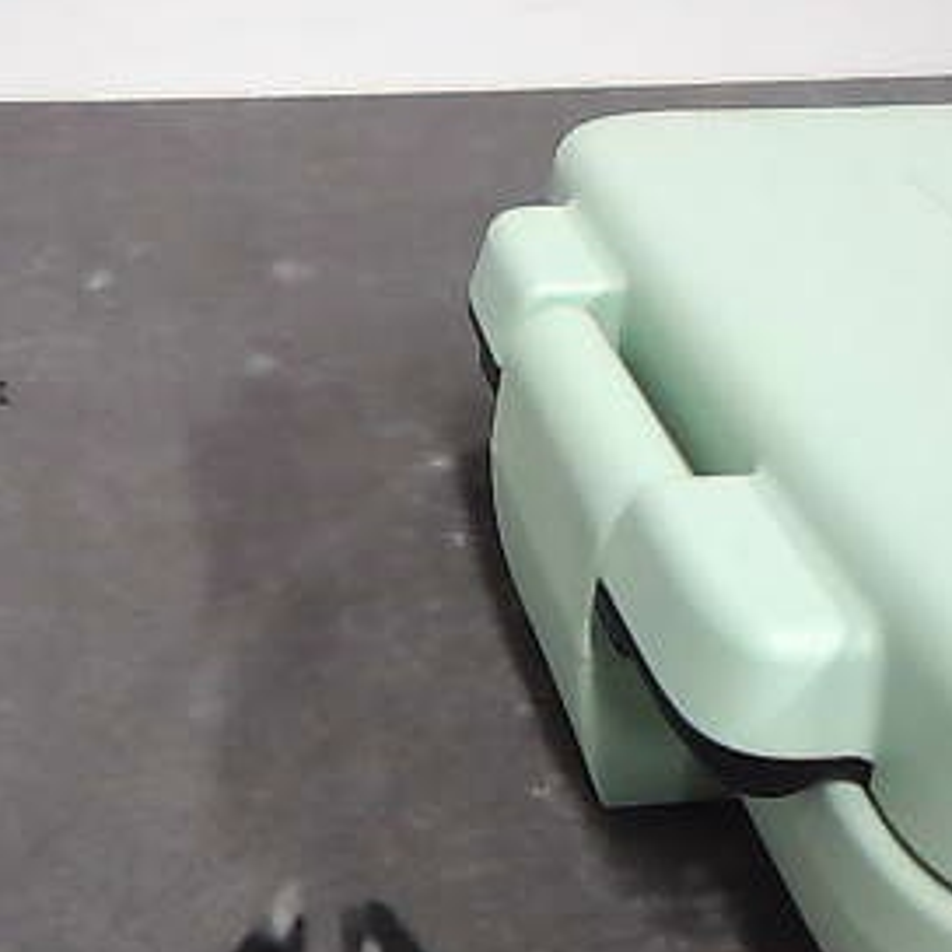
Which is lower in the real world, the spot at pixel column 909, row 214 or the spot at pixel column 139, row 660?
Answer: The spot at pixel column 139, row 660
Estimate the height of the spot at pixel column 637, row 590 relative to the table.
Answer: 6.6 cm
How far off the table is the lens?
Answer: 20.6 cm
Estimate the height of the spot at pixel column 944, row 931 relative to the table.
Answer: 4.6 cm
